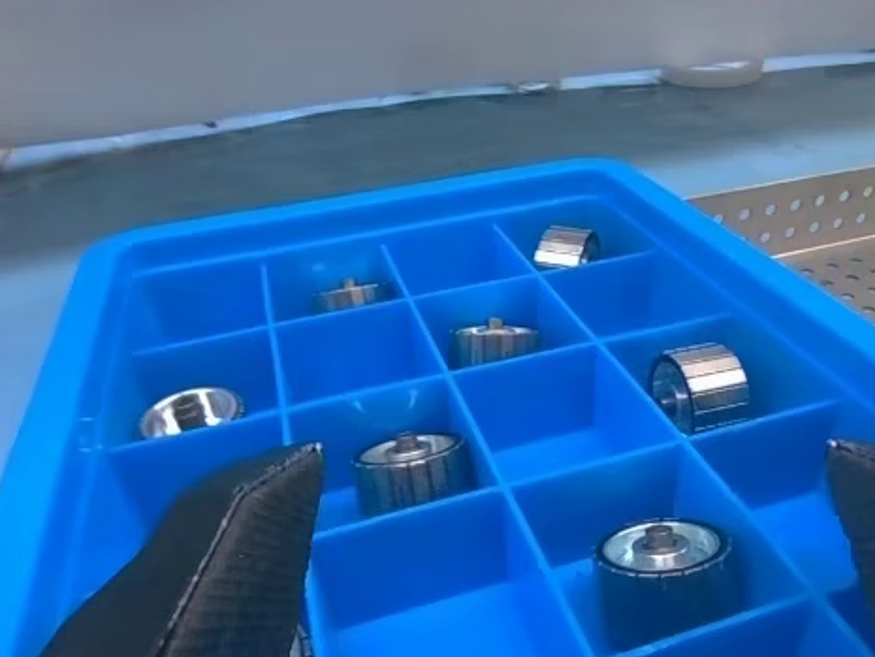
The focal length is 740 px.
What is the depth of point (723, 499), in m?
0.19
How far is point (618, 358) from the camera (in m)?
0.25
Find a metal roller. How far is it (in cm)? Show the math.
Pixel: (414, 469)
Opposite edges: (357, 482), (470, 453)
Span in pixels = sqrt((470 - 357)^2 + (482 - 453)^2) = 117 px
Actual span: about 3.5 cm
Depth = focal length * actual span / span in pixels = 740 * 3.5 / 117 = 22.1 cm
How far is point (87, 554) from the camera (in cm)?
17.6
